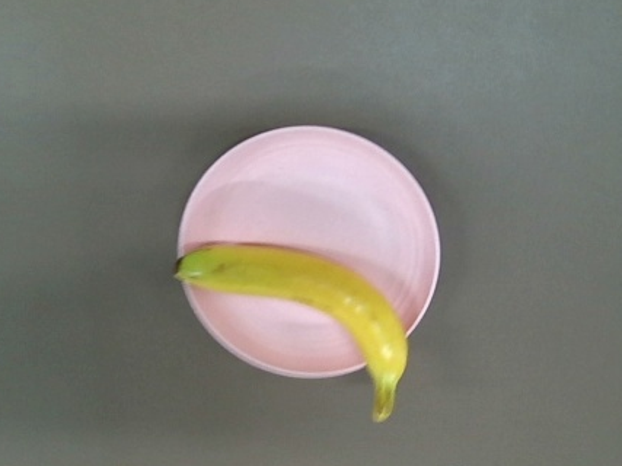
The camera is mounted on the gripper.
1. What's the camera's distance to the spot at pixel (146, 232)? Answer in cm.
45.9 cm
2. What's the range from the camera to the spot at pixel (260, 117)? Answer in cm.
43.0 cm
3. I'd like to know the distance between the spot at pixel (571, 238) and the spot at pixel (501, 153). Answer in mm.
87 mm
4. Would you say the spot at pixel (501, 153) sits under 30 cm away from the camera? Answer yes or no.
No
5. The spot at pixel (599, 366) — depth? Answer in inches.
18.0 in
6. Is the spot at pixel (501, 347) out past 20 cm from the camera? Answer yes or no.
Yes
